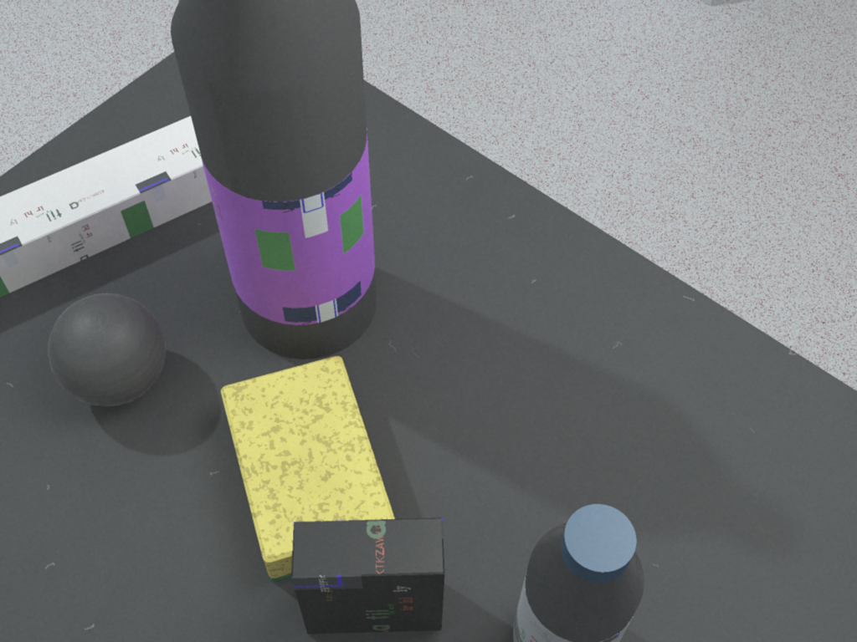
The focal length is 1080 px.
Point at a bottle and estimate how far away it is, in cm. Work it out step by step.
Position in the image: (582, 580)
Opposite edges: (526, 573), (643, 573)
Span in pixels = 643 − 526 = 117 px
Real span ≈ 5.2 cm
Distance = focal length × real span ÷ span in pixels = 1080 × 5.2 ÷ 117 = 48.0 cm
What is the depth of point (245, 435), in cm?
60.7
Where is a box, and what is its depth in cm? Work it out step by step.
Position in the image: (369, 574)
Opposite edges: (291, 578), (443, 574)
Span in pixels = √((443 − 291)² + (578 − 574)²) = 152 px
Real span ≈ 7.1 cm
Distance = focal length × real span ÷ span in pixels = 1080 × 7.1 ÷ 152 = 50.4 cm
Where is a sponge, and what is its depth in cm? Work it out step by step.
Position in the image: (302, 455)
Opposite edges: (244, 485), (371, 449)
Span in pixels = √((371 − 244)² + (485 − 449)²) = 132 px
Real span ≈ 7.2 cm
Distance = focal length × real span ÷ span in pixels = 1080 × 7.2 ÷ 132 = 58.9 cm
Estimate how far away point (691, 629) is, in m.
0.584
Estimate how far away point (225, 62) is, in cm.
47.5
